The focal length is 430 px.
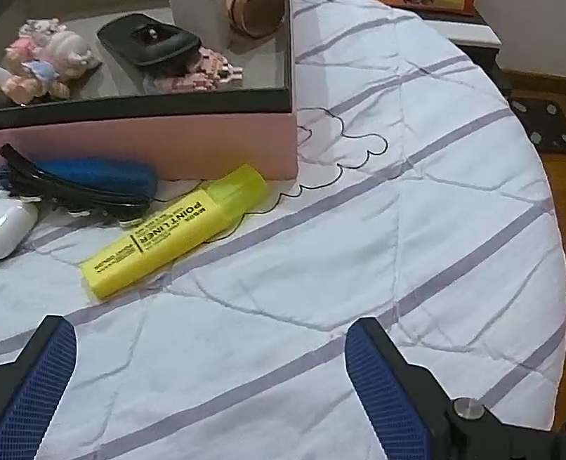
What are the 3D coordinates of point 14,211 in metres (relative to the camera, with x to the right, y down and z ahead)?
(-0.149, -0.010, 0.209)

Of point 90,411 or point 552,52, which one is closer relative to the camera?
point 90,411

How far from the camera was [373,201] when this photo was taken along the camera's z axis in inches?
8.80

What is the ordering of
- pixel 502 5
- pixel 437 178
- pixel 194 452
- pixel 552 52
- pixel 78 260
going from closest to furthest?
pixel 194 452
pixel 78 260
pixel 437 178
pixel 502 5
pixel 552 52

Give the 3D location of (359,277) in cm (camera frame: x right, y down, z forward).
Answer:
(3.6, 2.2, 19.9)

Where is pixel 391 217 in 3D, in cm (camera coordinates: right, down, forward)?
(5.6, -0.6, 21.8)

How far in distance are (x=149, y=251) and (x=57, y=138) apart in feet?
0.281

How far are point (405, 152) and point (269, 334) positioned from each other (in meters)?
0.132

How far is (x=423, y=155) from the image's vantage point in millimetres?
241

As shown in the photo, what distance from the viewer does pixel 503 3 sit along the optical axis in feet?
3.683

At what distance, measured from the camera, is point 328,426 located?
6.31 inches

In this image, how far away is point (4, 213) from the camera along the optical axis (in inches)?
8.11

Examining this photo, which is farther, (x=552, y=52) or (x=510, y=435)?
(x=552, y=52)

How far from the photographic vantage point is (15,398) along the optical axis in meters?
0.070

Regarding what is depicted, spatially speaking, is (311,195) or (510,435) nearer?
(510,435)

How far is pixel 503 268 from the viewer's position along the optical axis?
0.649 feet

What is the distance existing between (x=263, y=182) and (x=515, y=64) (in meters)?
1.491

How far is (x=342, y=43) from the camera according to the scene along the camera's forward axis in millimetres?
308

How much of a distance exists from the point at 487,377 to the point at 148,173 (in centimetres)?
19.6

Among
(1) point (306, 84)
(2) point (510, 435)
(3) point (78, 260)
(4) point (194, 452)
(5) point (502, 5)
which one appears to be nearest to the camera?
(2) point (510, 435)

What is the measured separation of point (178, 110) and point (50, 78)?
13.2 cm

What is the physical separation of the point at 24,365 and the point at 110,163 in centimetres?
16.1

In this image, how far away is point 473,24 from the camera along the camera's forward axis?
91.4cm
